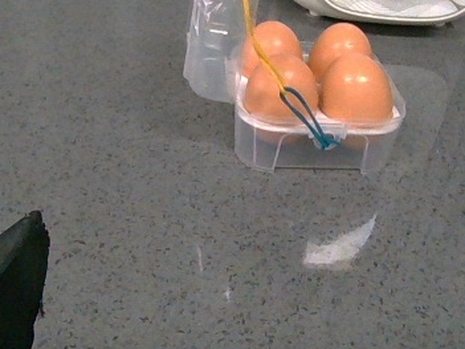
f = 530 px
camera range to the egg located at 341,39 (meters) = 0.34
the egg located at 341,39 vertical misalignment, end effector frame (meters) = 0.06 down
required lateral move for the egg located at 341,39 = right
